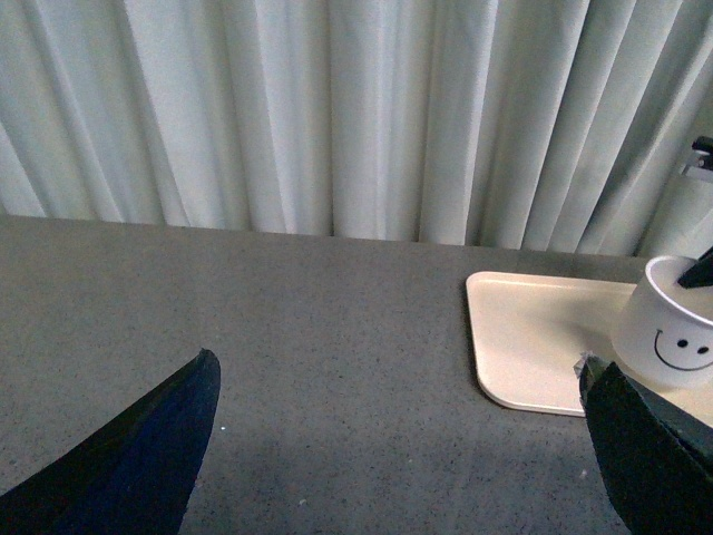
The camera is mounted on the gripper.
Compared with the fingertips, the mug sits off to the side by 23.9cm right.
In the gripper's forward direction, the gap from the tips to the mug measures 20.6cm.
